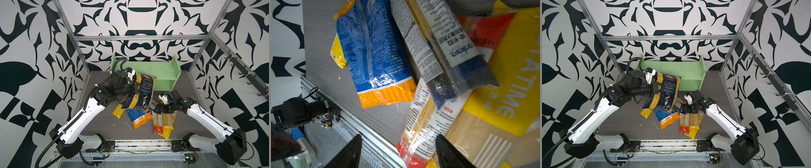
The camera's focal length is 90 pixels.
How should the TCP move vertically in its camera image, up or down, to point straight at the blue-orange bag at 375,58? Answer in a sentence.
It has to go up to point at the blue-orange bag at 375,58.
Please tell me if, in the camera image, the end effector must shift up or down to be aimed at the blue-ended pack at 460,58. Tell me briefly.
Go up.
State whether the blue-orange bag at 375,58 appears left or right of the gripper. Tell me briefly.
Looks like left.
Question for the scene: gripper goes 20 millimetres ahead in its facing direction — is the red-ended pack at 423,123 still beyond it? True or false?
true
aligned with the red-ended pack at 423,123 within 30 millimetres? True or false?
false
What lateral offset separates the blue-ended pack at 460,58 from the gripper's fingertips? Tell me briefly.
It's 78 millimetres to the right.
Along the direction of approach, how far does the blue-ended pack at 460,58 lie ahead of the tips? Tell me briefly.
About 57 millimetres.
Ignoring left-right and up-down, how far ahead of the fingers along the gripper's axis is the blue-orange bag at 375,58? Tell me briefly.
Around 139 millimetres forward.
